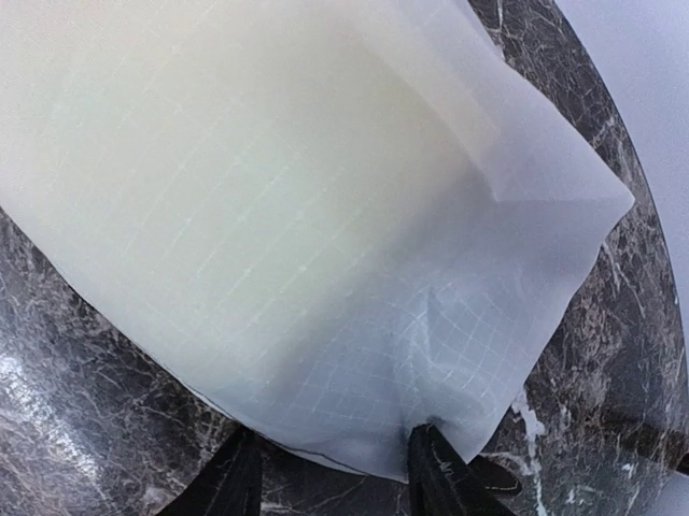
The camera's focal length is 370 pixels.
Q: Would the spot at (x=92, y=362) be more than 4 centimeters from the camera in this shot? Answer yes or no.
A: Yes.
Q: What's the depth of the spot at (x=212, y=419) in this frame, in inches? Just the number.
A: 3.8
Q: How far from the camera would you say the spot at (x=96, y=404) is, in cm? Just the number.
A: 8.8
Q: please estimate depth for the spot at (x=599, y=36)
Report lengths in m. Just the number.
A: 0.143
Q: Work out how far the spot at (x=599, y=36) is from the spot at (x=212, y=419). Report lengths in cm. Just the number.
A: 25.6
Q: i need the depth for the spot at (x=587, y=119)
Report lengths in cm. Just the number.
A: 14.0
